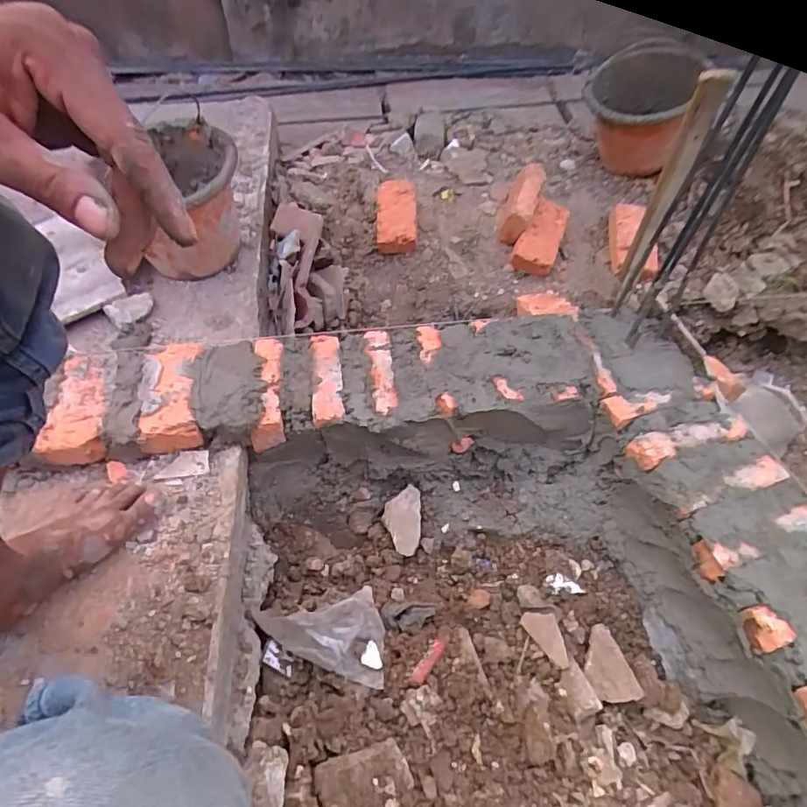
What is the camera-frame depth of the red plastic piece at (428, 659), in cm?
61.7
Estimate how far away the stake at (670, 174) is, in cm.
66.8
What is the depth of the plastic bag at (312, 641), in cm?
60.3
